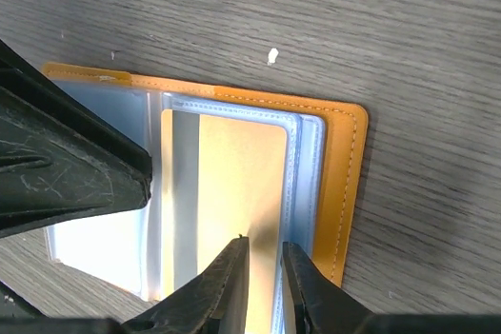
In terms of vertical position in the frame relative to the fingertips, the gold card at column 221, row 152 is further up.
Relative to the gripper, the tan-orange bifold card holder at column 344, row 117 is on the right.
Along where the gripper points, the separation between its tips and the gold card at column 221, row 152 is 0.030 metres.
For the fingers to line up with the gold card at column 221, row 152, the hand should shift 0.015 metres to the left.
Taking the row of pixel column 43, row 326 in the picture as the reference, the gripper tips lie above it.
